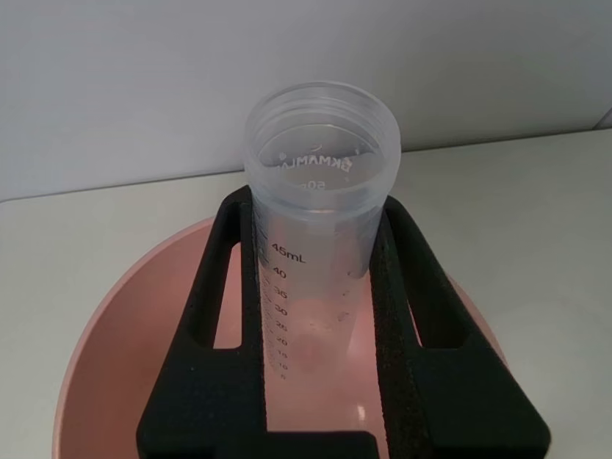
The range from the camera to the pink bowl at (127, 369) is 18 centimetres.
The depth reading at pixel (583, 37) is 23 centimetres.
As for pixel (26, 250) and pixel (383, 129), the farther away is pixel (26, 250).
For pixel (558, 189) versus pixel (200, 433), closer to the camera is pixel (200, 433).
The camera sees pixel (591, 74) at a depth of 25 centimetres.
